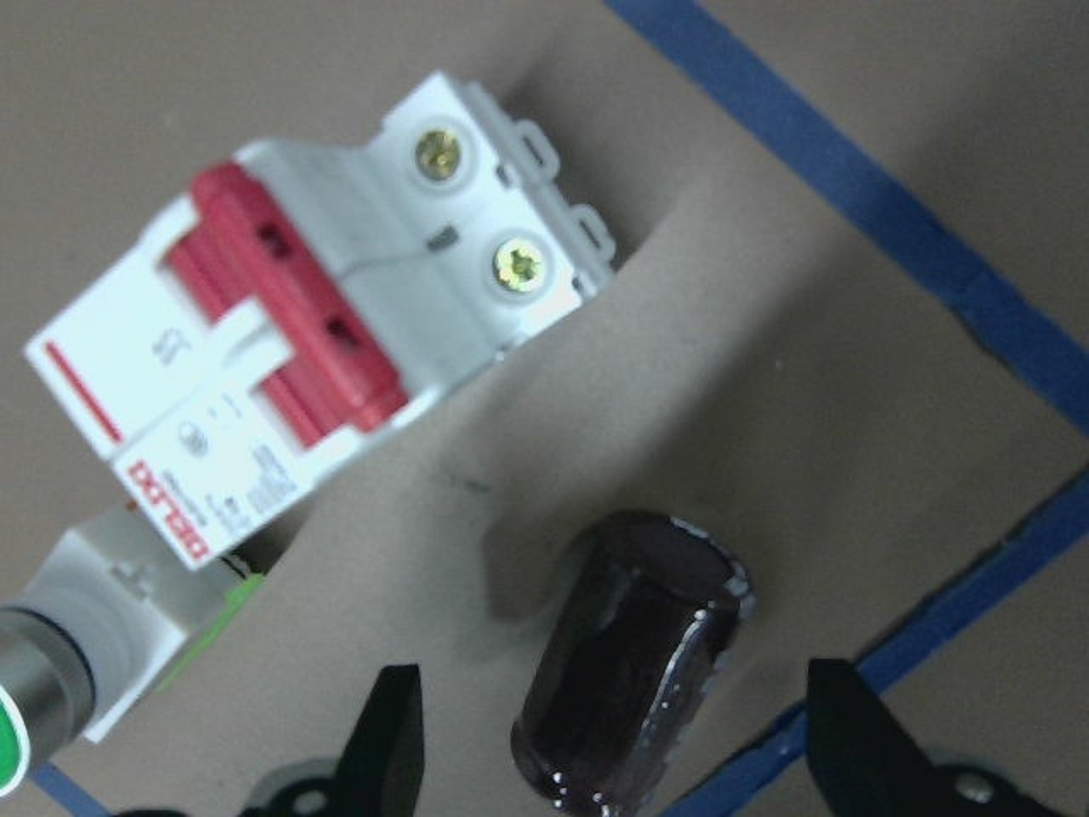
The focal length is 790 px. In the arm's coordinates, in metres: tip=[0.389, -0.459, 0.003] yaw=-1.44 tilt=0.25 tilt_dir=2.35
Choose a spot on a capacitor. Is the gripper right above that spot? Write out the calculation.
Capacitor: at (630, 666)
Spot straight below the gripper: (610, 693)
Offset right in the picture: about 0.006 m
Offset up in the picture: about 0.020 m
Picture right, in the arm's axes = (cos(yaw), sin(yaw)) = (cos(-1.44), sin(-1.44)) = (0.130, -0.991)
Picture up, in the arm's axes = (-sin(yaw), cos(yaw)) = (0.991, 0.130)
Move = offset right * picture right + offset up * picture up = 0.006 * (0.130, -0.991) + 0.020 * (0.991, 0.130) = (0.021, -0.003) m
Goal = tip + move = (0.389, -0.459) + (0.021, -0.003) = (0.410, -0.462) m
Distance to move = sqrt(0.021^2 + (-0.003)^2) = 0.021 m
Lined up (within 0.02 m)? 0.021 >= 0.02, so no
